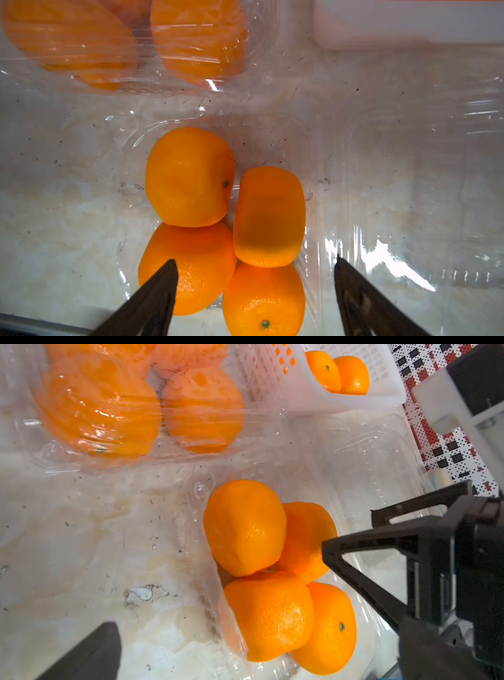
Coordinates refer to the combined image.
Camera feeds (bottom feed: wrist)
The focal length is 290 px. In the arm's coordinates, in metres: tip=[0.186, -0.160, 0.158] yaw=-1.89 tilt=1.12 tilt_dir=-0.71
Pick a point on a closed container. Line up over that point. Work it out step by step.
Closed container: at (18, 353)
Going straight down, the gripper lands at: (124, 644)
Offset right in the image: about -0.117 m
Offset up in the image: about 0.174 m
Image right, in the arm's axes = (cos(yaw), sin(yaw)) = (cos(-1.89), sin(-1.89)) = (-0.314, -0.949)
Image up, in the arm's axes = (-sin(yaw), cos(yaw)) = (0.949, -0.314)
Move = offset right * image right + offset up * image up = -0.117 * (-0.314, -0.949) + 0.174 * (0.949, -0.314) = (0.202, 0.056) m
Target = tip + move = (0.186, -0.160) + (0.202, 0.056) = (0.388, -0.104) m
Length of the move = sqrt(0.202^2 + 0.056^2) = 0.210 m
Already lined up (within 0.02 m)? 0.210 >= 0.02, so no
